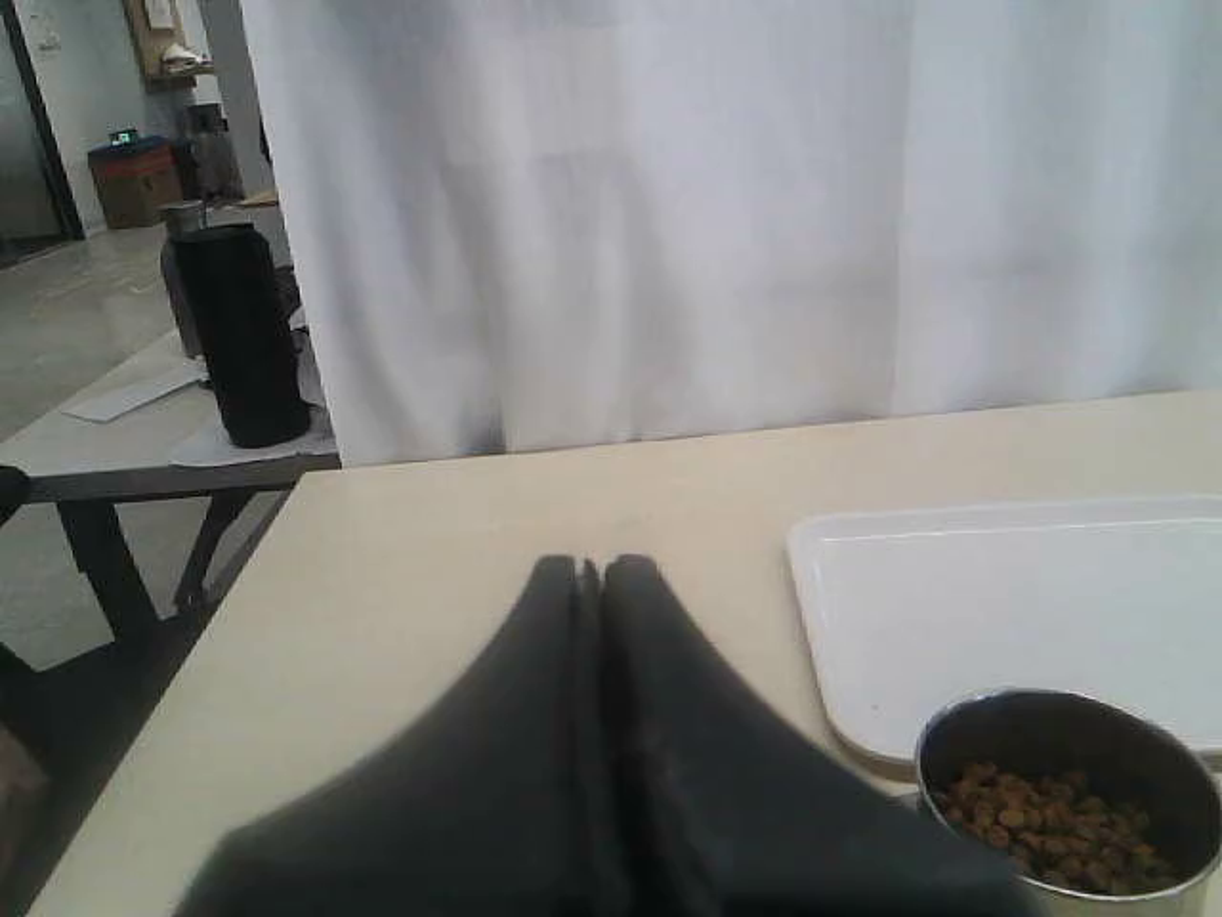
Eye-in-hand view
(1) If the robot collected items in top-down order as shown in the photo, which of the black cylinder at pixel (x=243, y=335) or the mug would be collected earlier?
Solution: The black cylinder.
(2) If a portrait-mode effect kept the foreground crisp and blurred the background, which of the black cylinder at pixel (x=243, y=335) or the mug would end up sharper?
Solution: The mug.
(3) If the image were flipped only top to bottom, which side of the mug would the black cylinder at pixel (x=243, y=335) be on, right or left?
Solution: Left.
(4) After a quarter turn clockwise of the image, which of the black cylinder at pixel (x=243, y=335) or the mug lies closer to the left edge?
Solution: The mug.
(5) If the photo were rotated 180 degrees, which side of the mug would the black cylinder at pixel (x=243, y=335) be on, right or left?
Solution: Right.
